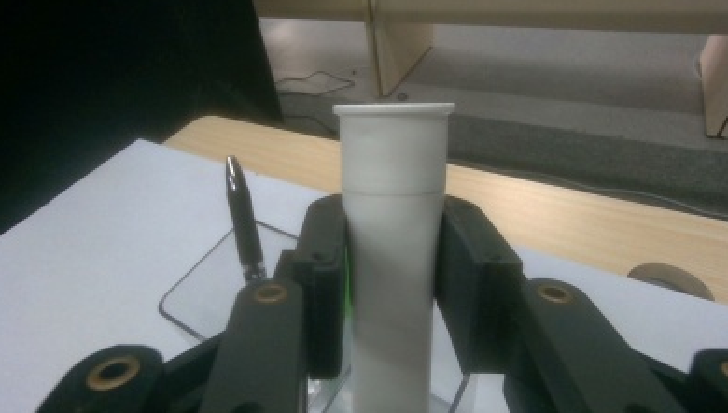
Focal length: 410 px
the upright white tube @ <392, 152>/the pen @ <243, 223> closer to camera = the upright white tube
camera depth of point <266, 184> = 15.6in
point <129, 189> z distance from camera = 16.5in
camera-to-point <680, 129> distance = 55.6in
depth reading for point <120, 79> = 42.0in
